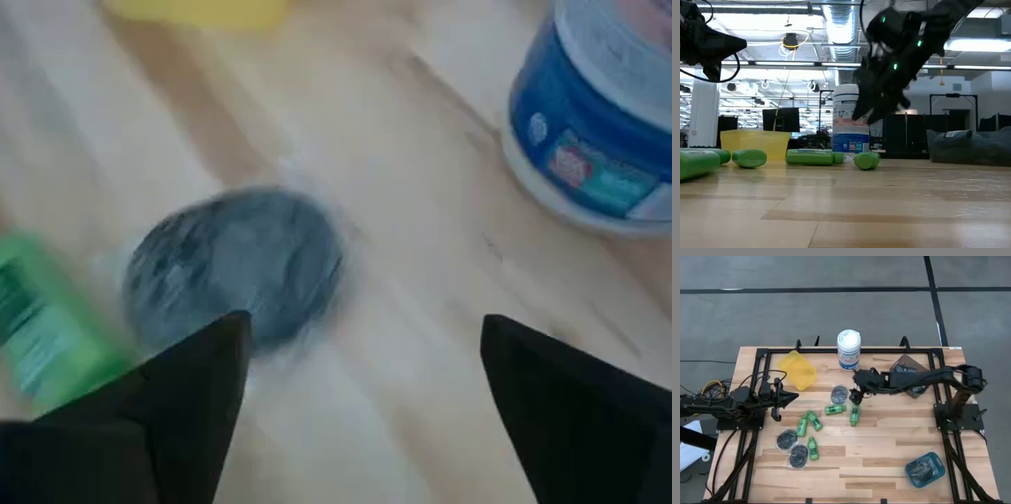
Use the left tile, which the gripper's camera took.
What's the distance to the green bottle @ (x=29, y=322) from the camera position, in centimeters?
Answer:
17.0 cm
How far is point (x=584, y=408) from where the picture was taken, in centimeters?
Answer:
7.1 cm
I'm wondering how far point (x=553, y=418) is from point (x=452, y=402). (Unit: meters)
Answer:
0.113 m
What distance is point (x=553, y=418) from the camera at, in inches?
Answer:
3.1 in
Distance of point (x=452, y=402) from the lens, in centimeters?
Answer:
18.6 cm
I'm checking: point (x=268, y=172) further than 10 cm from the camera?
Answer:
yes
